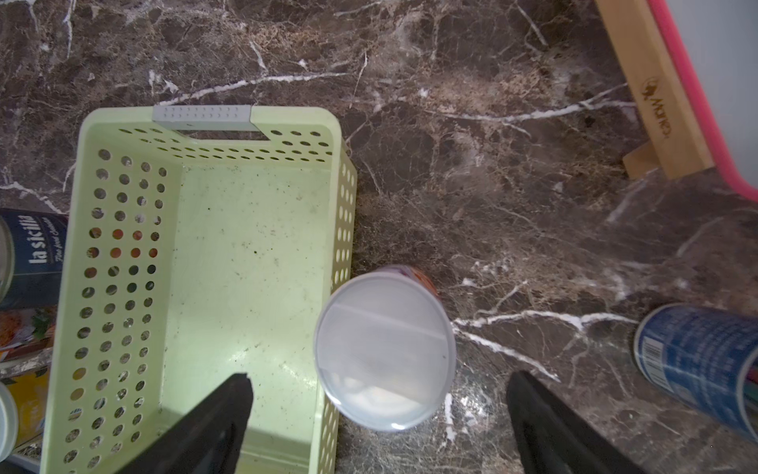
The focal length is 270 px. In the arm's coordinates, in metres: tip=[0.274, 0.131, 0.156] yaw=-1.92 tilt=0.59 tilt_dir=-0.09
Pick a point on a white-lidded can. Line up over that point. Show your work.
White-lidded can: at (385, 349)
Where the gripper would land: (386, 364)
Gap right in the image ~ -0.001 m
Gap up in the image ~ 0.006 m
Image right, in the arm's axes = (cos(yaw), sin(yaw)) = (cos(-1.92), sin(-1.92)) = (-0.342, -0.940)
Image up, in the arm's axes = (-sin(yaw), cos(yaw)) = (0.940, -0.342)
Move = gap right * image right + gap up * image up = -0.001 * (-0.342, -0.940) + 0.006 * (0.940, -0.342) = (0.006, -0.001) m
Target = tip + move = (0.274, 0.131) + (0.006, -0.001) = (0.280, 0.130) m
Distance to move = sqrt(0.006**2 + (-0.001)**2) = 0.006 m
Lined up to begin with (within 0.02 m)? 0.006 < 0.02, so yes
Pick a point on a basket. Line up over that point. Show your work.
Basket: at (123, 286)
Where the gripper would land: (386, 364)
Gap right in the image ~ -0.238 m
Gap up in the image ~ 0.022 m
Image right, in the arm's axes = (cos(yaw), sin(yaw)) = (cos(-1.92), sin(-1.92)) = (-0.342, -0.940)
Image up, in the arm's axes = (-sin(yaw), cos(yaw)) = (0.940, -0.342)
Move = gap right * image right + gap up * image up = -0.238 * (-0.342, -0.940) + 0.022 * (0.940, -0.342) = (0.102, 0.216) m
Target = tip + move = (0.274, 0.131) + (0.102, 0.216) = (0.376, 0.347) m
Distance to move = sqrt(0.102**2 + 0.216**2) = 0.239 m
Lined up to begin with (within 0.02 m)? 0.239 >= 0.02, so no
